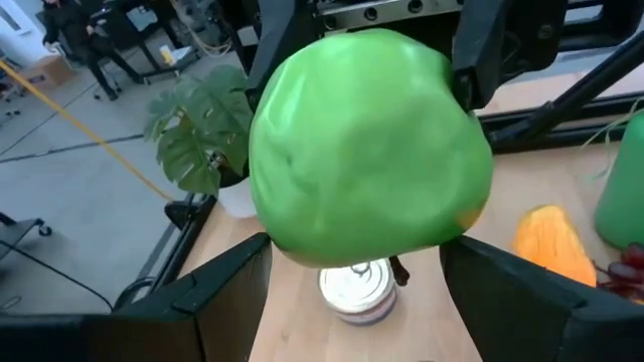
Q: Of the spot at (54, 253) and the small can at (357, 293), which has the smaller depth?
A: the small can at (357, 293)
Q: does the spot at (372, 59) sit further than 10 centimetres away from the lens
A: no
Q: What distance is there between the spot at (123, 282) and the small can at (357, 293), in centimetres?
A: roughly 184.6 centimetres
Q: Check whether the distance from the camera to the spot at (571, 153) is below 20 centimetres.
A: no
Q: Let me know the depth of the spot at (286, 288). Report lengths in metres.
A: roughly 0.409 metres
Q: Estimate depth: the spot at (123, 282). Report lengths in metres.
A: roughly 1.739 metres
